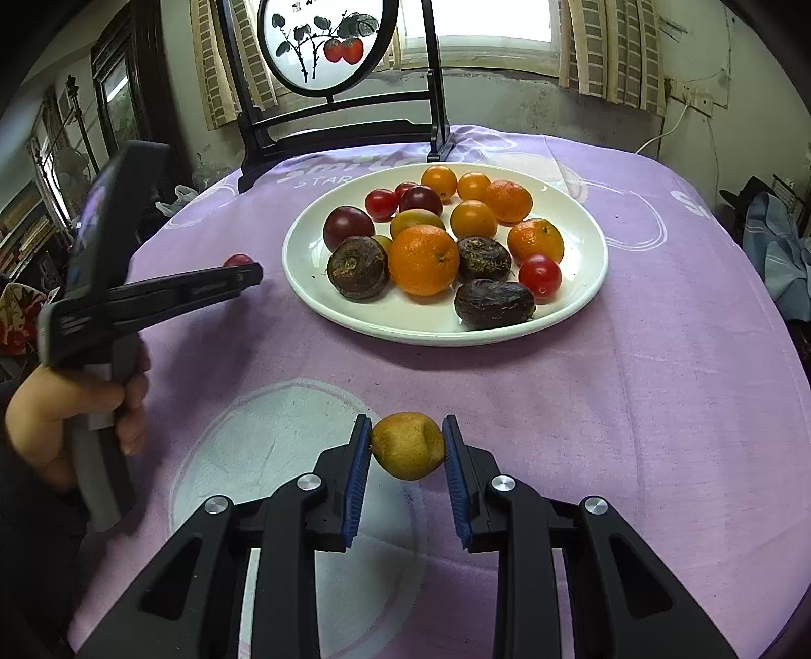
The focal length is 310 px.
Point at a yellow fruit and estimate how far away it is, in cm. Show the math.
Position in the image: (406, 440)
Edges: (378, 462), (438, 428)
Size in the image = √((438 - 378)² + (462 - 428)²) = 69 px
Physical size ≈ 2.5 cm
Depth = focal length · physical size / size in the image = 310 · 2.5 / 69 = 11.2 cm
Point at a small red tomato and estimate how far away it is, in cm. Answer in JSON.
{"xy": [539, 273], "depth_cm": 17.9}
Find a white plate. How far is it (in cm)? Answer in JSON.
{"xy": [393, 317], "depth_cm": 20.0}
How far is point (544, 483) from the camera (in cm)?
13.0
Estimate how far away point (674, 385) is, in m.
0.144
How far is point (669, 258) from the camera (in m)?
0.211
